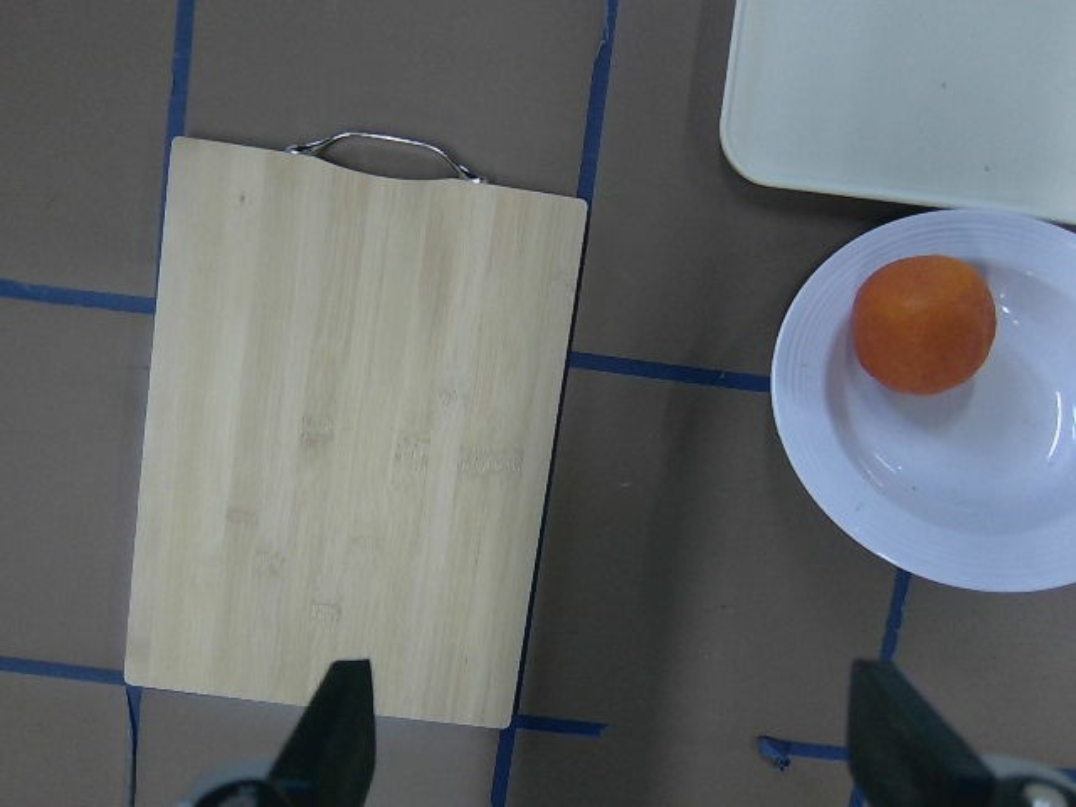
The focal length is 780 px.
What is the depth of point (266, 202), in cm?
45.3
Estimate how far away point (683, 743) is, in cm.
51.7
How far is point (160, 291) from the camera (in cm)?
45.7
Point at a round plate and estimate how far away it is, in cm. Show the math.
Position in the image: (954, 483)
Edge pixels: (923, 214), (923, 575)
Apparent span = 575 - 214 = 361 px
Actual span ≈ 22.1 cm
Depth = focal length * actual span / apparent span = 780 * 22.1 / 361 = 47.8 cm
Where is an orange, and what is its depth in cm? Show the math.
Position in the image: (925, 320)
Edge pixels: (853, 325), (994, 325)
Apparent span = 994 - 853 = 141 px
Actual span ≈ 7.7 cm
Depth = focal length * actual span / apparent span = 780 * 7.7 / 141 = 42.6 cm
